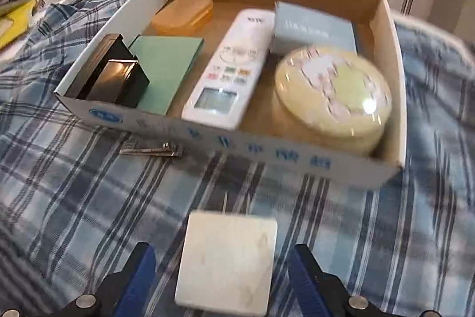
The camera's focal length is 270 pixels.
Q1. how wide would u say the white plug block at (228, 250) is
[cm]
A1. 4.6

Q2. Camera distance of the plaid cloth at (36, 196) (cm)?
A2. 18.2

